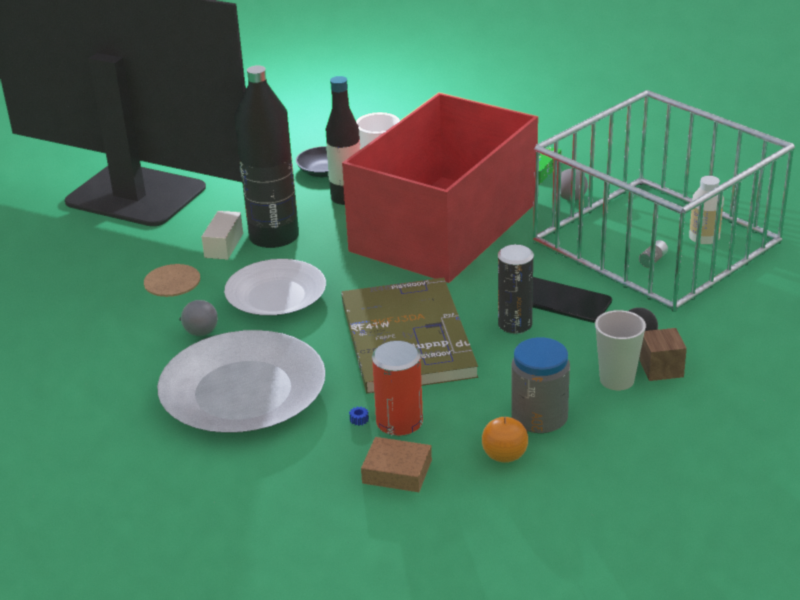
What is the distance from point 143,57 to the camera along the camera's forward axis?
230.7cm

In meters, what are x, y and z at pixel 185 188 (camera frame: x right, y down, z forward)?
(-0.393, -0.205, 2.491)

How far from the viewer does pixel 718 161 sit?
2515mm

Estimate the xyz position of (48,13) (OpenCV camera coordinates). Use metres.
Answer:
(-0.609, -0.496, 2.351)

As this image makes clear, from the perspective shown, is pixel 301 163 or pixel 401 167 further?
pixel 301 163

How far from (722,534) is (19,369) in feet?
3.483

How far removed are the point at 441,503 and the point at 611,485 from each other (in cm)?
22.6

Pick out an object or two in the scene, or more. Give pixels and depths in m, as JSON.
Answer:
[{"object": "bottle", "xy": [266, 164], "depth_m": 2.235}, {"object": "plate", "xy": [241, 381], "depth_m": 2.007}]

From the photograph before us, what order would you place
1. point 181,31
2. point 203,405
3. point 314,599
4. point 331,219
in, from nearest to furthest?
point 314,599 < point 203,405 < point 181,31 < point 331,219

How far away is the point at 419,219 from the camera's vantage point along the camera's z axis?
85.73 inches

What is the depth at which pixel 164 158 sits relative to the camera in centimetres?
240.9

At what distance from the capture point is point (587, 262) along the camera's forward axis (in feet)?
7.294

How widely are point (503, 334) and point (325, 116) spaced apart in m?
0.836

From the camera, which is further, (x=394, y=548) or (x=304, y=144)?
(x=304, y=144)

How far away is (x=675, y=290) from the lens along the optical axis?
209.5 centimetres

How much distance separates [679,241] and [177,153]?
2.946ft

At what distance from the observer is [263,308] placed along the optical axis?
85.23 inches

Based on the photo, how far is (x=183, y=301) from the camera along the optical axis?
7.212 ft
